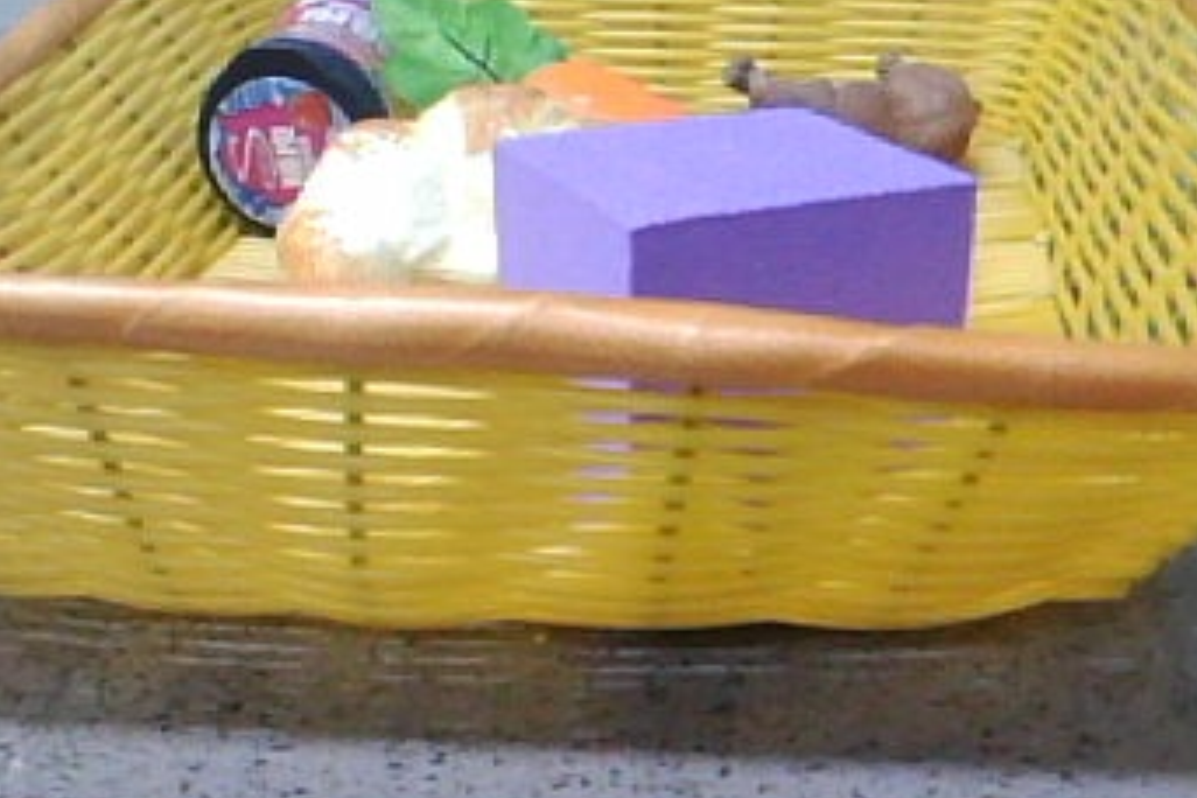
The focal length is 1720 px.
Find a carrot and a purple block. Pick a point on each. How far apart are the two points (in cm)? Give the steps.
Carrot: pixel (596, 89), depth ≈ 44.1 cm
Purple block: pixel (743, 208), depth ≈ 25.8 cm
Offset in the image plane ≈ 7.9 cm
Depth offset = 44.1 − 25.8 = 18.3 cm
Straight-line distance = √(offset in the image plane² + depth offset²) = √(7.9² + 18.3²) = 19.9 cm
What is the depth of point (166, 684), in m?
0.29
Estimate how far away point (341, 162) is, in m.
0.39
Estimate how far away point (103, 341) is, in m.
0.23
